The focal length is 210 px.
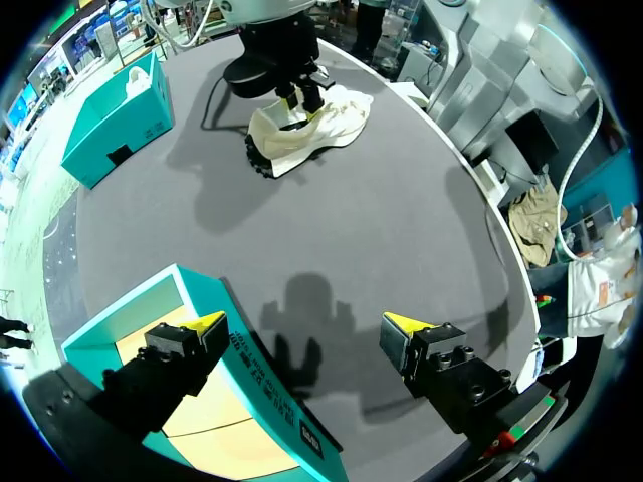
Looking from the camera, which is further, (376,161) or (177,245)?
(376,161)

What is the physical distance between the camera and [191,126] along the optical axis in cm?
38.3

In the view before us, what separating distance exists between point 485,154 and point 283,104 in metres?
0.99

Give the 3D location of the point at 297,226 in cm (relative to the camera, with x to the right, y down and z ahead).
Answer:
(-2.7, -2.2, 33.9)

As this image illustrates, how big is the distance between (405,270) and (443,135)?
1.448ft

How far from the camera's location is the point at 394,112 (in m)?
0.46

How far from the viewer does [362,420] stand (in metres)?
0.25

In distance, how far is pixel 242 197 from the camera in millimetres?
344

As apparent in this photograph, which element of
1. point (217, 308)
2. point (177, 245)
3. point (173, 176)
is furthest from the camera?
point (173, 176)

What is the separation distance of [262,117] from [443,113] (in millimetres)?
745

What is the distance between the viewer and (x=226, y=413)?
0.762 ft

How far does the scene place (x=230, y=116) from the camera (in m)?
0.40

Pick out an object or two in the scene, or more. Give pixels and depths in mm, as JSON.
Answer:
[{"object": "sneaker", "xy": [301, 130], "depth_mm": 306}]

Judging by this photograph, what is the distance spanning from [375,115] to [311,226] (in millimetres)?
337

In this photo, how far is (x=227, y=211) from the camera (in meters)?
0.33

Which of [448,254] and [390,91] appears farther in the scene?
[390,91]

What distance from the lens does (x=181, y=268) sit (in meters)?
0.18

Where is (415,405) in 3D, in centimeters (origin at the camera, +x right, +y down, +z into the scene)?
(18.2, 29.9, 26.6)
